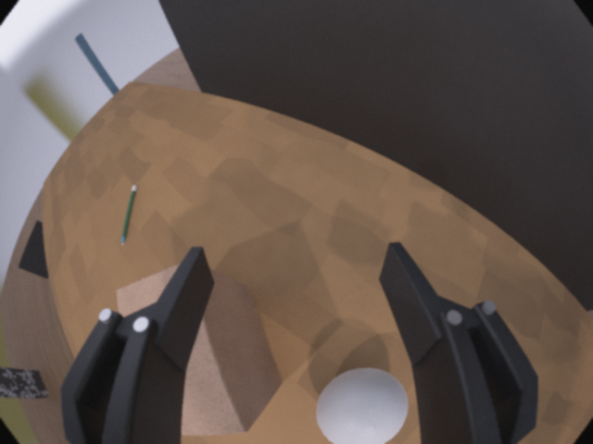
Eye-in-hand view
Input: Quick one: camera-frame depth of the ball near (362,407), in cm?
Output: 9.4 cm.
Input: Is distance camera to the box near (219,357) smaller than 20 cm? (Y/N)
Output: Y.
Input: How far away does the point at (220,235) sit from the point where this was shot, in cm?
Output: 22.2 cm.
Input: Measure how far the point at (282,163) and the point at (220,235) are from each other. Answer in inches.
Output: 4.2 in.
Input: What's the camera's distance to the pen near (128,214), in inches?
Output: 9.7 in.
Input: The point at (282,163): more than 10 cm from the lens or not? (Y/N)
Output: Y.
